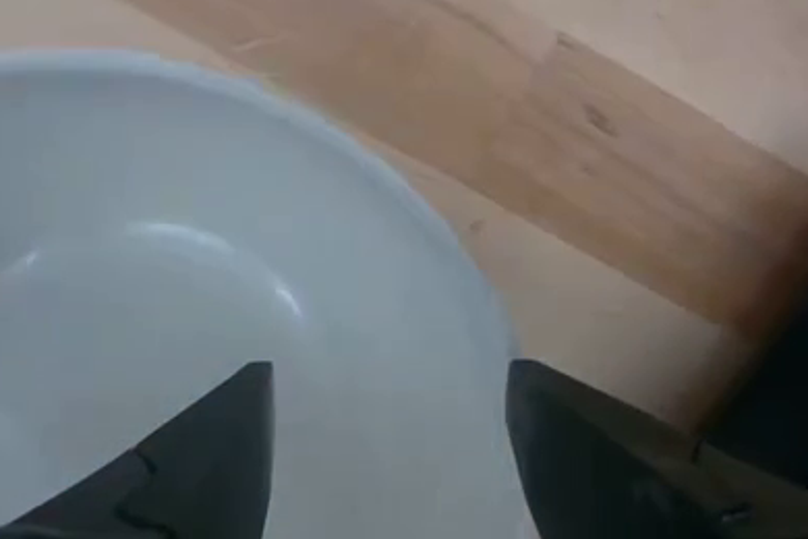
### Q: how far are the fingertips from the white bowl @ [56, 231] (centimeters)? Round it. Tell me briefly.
The separation between the fingertips and the white bowl @ [56, 231] measures 11 centimetres.

